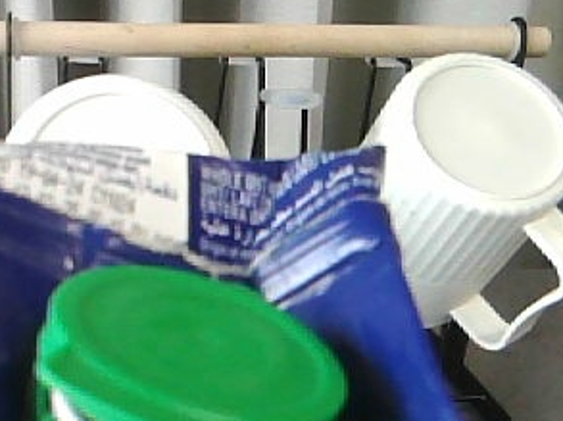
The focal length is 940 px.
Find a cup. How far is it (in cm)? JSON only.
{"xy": [481, 145], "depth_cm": 35.4}
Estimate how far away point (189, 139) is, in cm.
33.3
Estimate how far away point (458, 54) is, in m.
0.405
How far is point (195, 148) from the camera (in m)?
0.333
